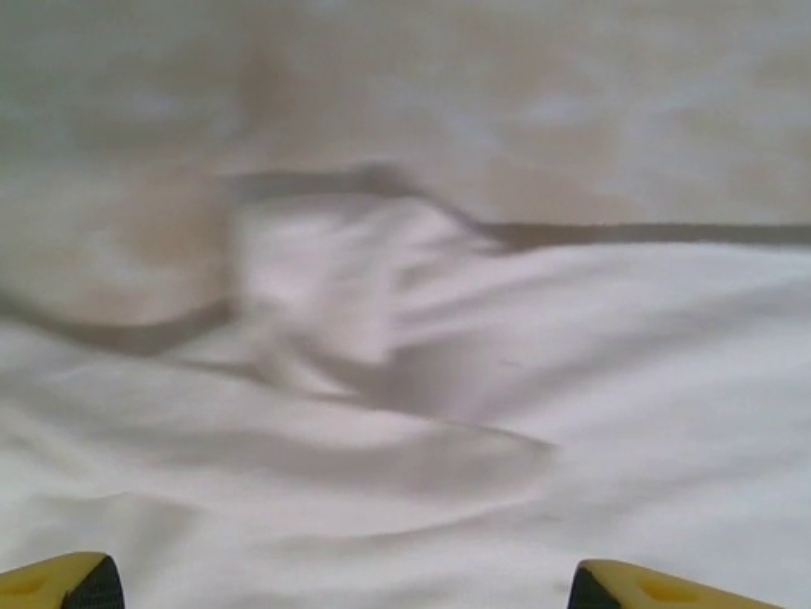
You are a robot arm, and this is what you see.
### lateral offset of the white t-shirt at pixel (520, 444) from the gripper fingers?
For the white t-shirt at pixel (520, 444): 6.2 centimeters to the right.

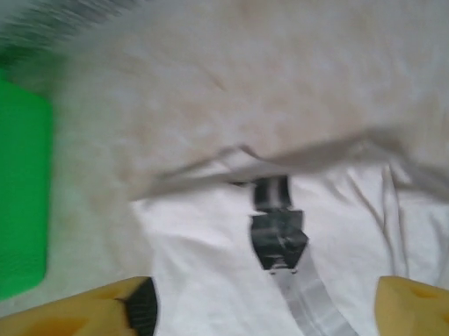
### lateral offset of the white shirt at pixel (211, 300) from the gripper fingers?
For the white shirt at pixel (211, 300): 5.1 centimeters to the left.

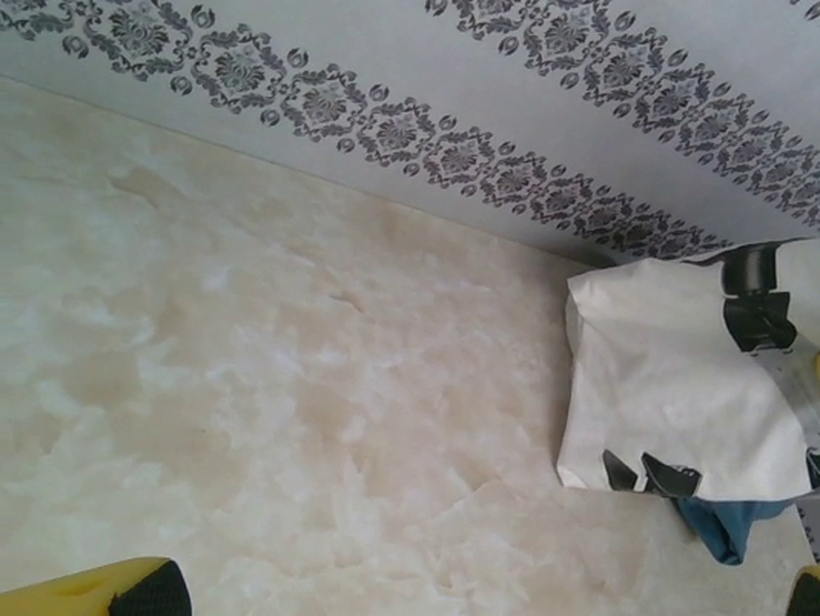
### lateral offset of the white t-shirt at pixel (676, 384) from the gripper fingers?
For the white t-shirt at pixel (676, 384): 15.2 centimeters to the right.

